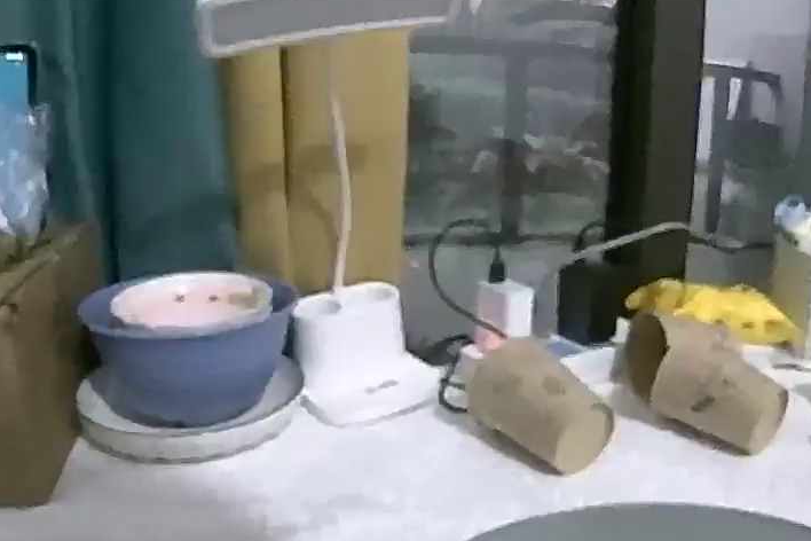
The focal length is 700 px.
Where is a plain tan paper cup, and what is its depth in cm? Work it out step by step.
Pixel: (692, 377)
Opposite edges: (684, 424), (724, 334)
Apparent span = sqrt((724 - 684)^2 + (424 - 334)^2) = 98 px
Real span: about 7.5 cm
Depth = focal length * real span / apparent span = 700 * 7.5 / 98 = 53.6 cm
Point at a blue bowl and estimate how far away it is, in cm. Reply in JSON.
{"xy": [170, 377], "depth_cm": 42.5}
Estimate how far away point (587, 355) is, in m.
0.605
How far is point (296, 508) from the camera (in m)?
0.403
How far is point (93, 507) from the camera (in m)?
0.373
